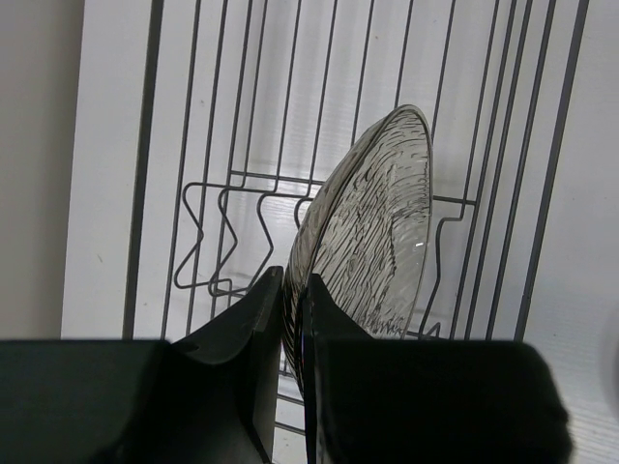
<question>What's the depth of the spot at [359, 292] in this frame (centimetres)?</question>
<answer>Around 18.2 cm</answer>
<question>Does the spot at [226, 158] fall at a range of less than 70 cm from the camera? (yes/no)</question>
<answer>Yes</answer>
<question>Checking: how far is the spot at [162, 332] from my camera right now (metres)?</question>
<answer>Around 0.388 m</answer>
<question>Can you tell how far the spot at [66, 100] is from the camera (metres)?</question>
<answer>Around 0.415 m</answer>
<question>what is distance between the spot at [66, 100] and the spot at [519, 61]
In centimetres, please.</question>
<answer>Around 44.9 cm</answer>
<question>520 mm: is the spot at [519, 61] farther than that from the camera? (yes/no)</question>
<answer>No</answer>
